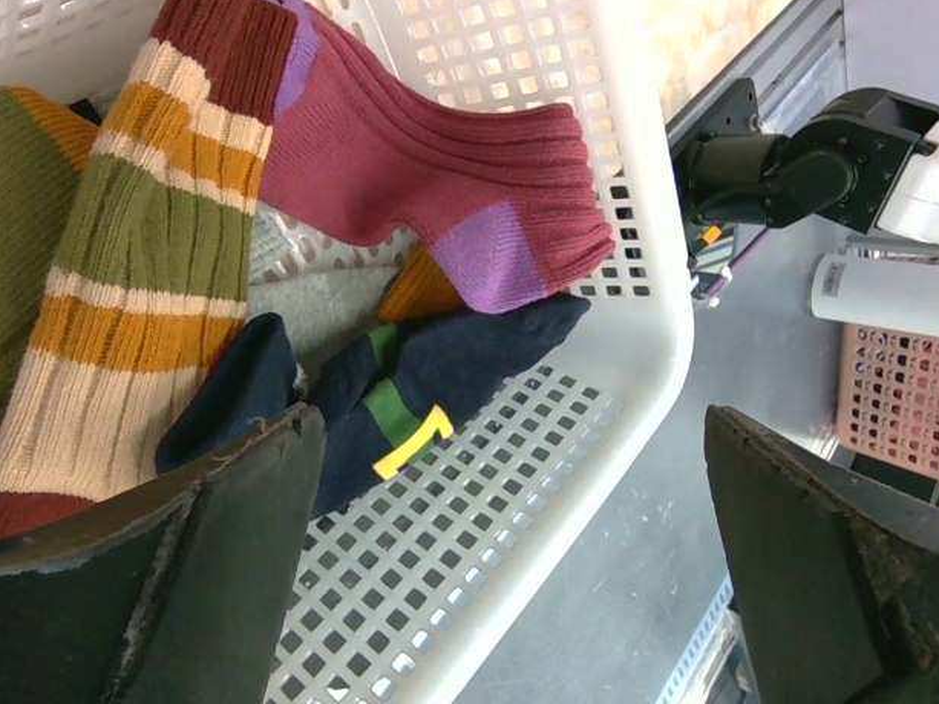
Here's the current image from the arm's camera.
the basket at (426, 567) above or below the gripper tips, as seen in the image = below
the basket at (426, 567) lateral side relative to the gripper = left
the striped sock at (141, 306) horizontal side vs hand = left
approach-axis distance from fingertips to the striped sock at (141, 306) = 4.3 cm
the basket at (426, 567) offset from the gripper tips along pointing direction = 2.0 cm
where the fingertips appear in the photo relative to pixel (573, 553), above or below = above
